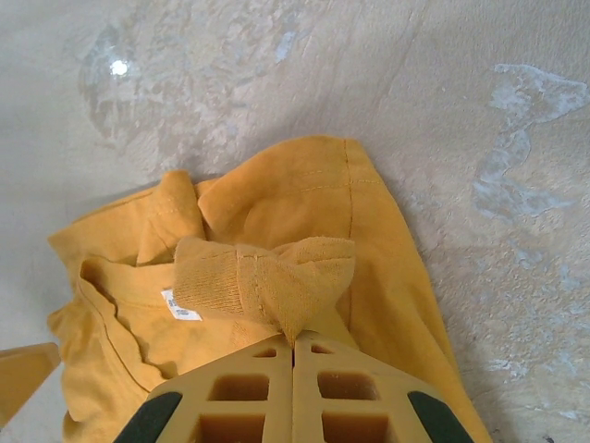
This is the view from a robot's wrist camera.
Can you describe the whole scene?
A crumpled mustard-yellow garment lies on a worn grey surface with pale, scuffed patches. A yellow gripper reaches in from the bottom edge, its tips at a bunched fold of the fabric. A small white label shows on the cloth.

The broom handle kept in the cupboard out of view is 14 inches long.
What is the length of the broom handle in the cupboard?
14 inches

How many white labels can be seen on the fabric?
There is one white label.

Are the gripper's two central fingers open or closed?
The gripper is closed, with its fingers meeting at the tips.

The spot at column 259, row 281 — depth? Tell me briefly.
92 millimetres or so.

